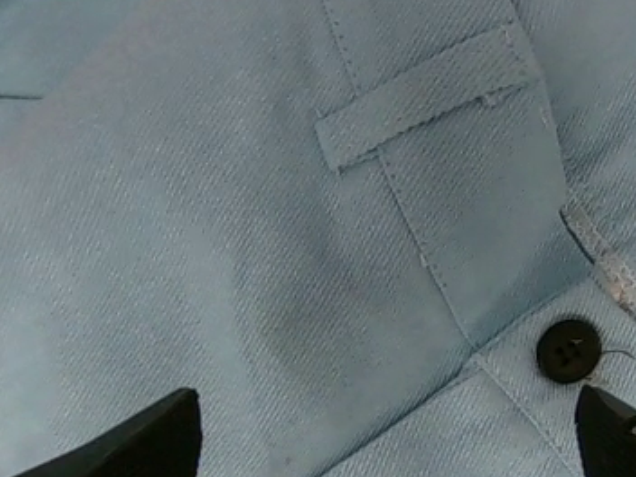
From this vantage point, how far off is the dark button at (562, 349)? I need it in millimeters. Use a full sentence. The dark button at (562, 349) is at a depth of 196 millimeters.
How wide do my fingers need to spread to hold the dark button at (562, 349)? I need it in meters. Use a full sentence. From the image, the width of the dark button at (562, 349) is estimated at 0.019 meters.
